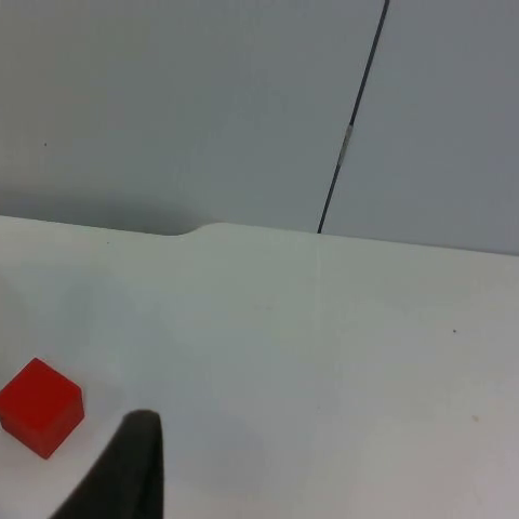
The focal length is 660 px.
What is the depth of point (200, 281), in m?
0.67
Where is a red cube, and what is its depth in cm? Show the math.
Location: (38, 406)
Opposite edges: (14, 436), (65, 377)
Apparent size = √((65 − 14)² + (436 − 377)²) = 78 px
Real size ≈ 6.3 cm
Depth = focal length × real size ÷ apparent size = 660 × 6.3 ÷ 78 = 53.3 cm
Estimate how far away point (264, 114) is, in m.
0.60
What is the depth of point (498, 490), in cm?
53.4
